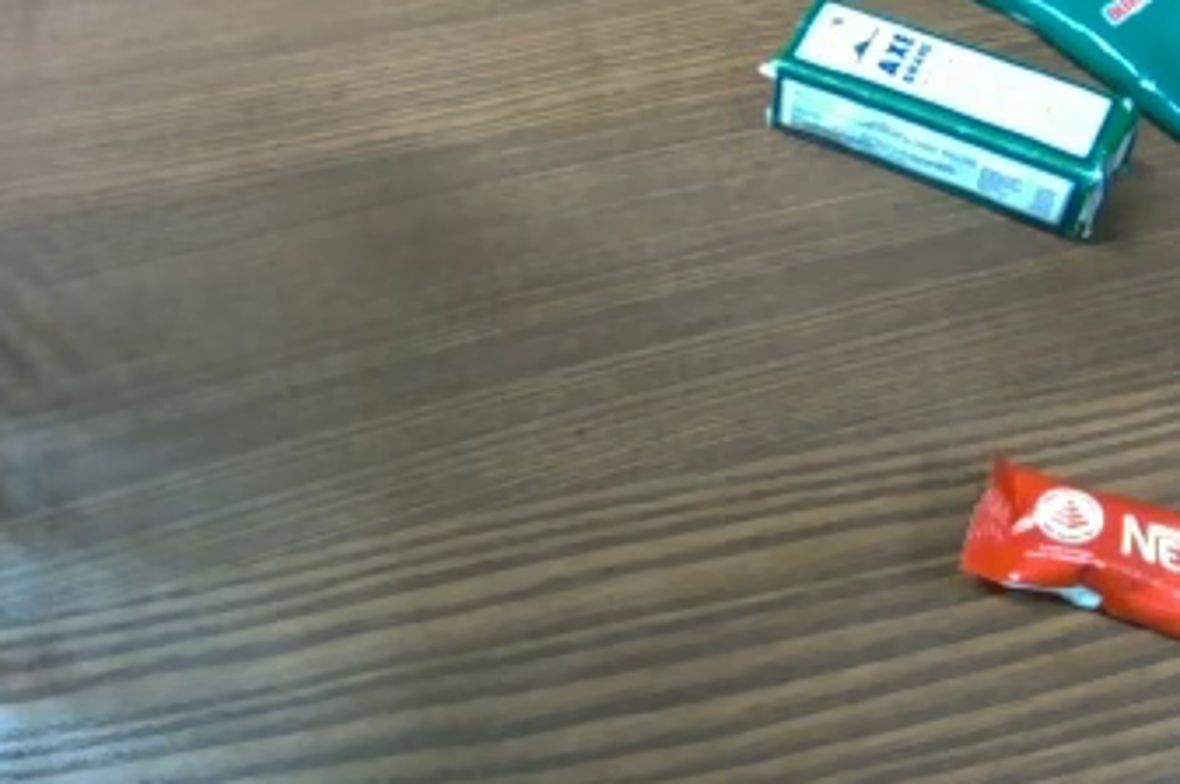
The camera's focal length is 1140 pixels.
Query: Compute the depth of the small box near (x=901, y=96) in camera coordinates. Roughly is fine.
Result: 0.30 meters.
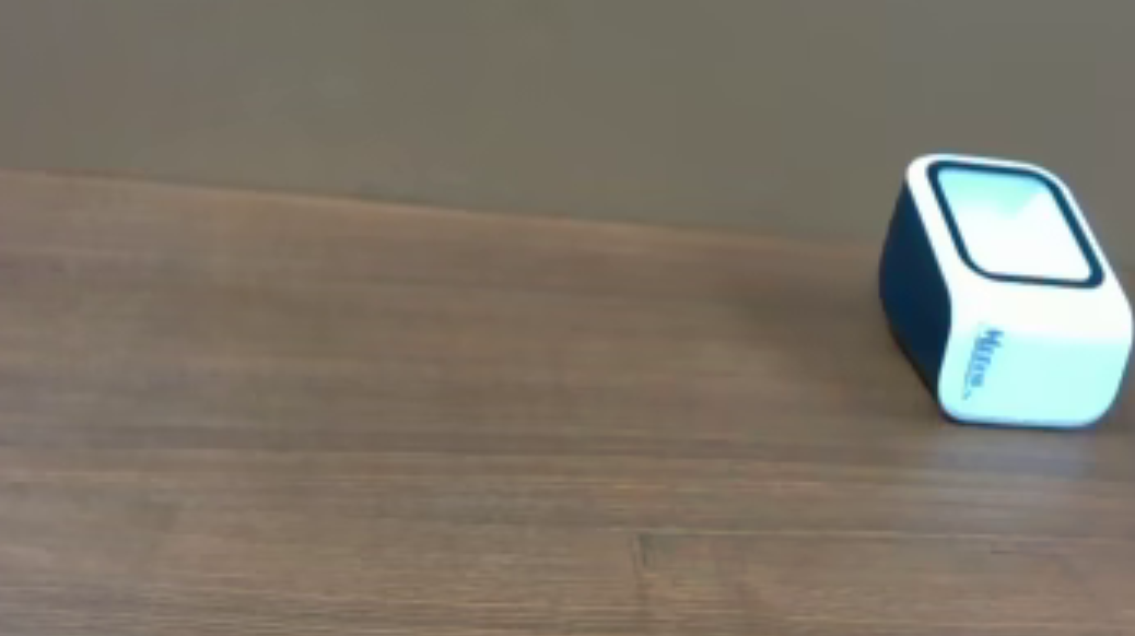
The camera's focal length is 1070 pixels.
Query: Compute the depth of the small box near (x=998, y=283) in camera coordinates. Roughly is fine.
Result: 0.47 meters.
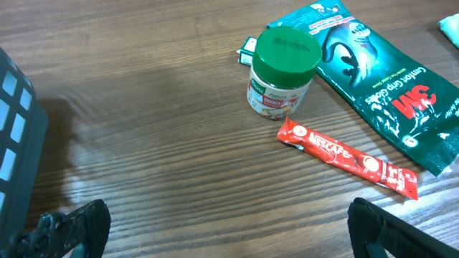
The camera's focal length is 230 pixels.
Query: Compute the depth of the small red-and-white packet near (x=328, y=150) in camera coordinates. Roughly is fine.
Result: 0.25 meters.
